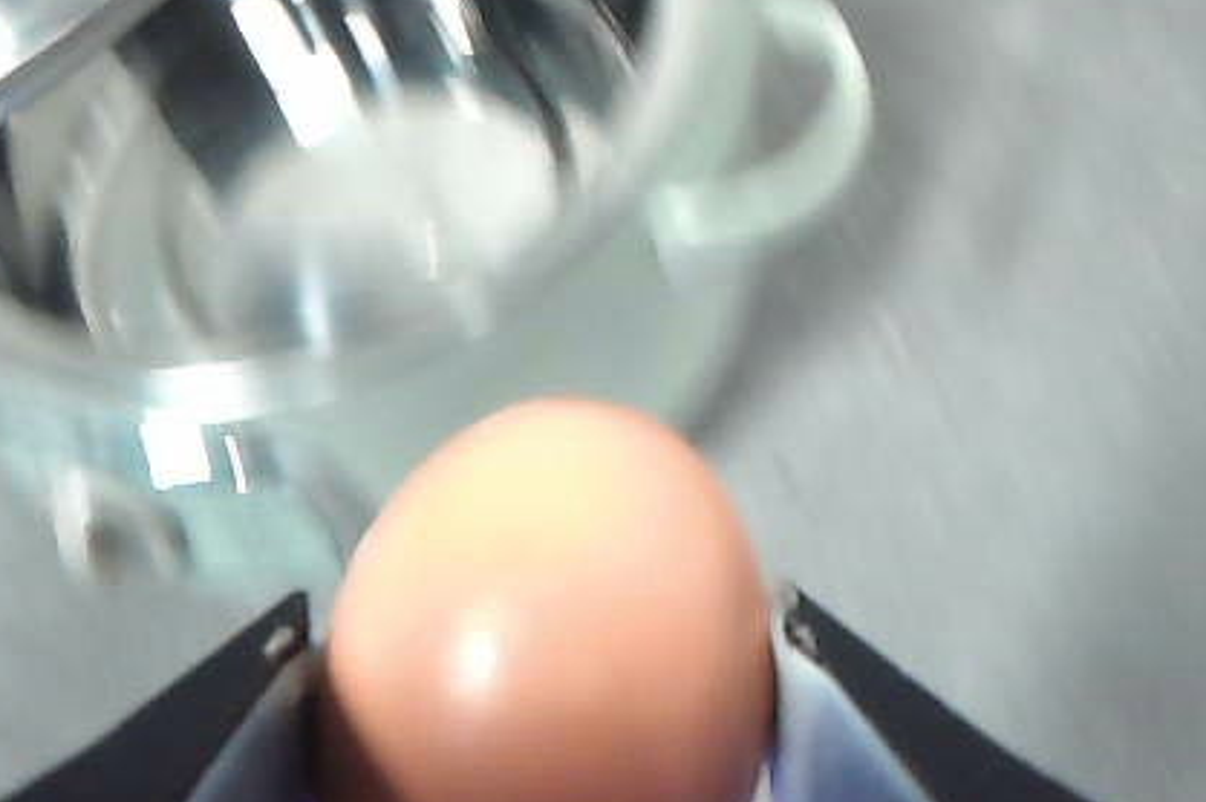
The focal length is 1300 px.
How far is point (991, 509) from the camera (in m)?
0.377
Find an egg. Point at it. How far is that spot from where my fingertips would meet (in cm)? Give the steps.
Where the fingertips would meet: at (540, 624), depth ≈ 13.4 cm
Egg: at (549, 693), depth ≈ 10.2 cm
Ahead = object depth − fingertip depth = 10.2 − 13.4 = -3.2 cm
Right of the fingertips ≈ 0.1 cm
Down from the fingertips ≈ -0.1 cm
Straight-line distance = √(ahead² + right² + down²) = √((-3.2)² + 0.1² + (-0.1)²) = 3.2 cm
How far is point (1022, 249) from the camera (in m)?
0.415
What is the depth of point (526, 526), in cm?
11.1
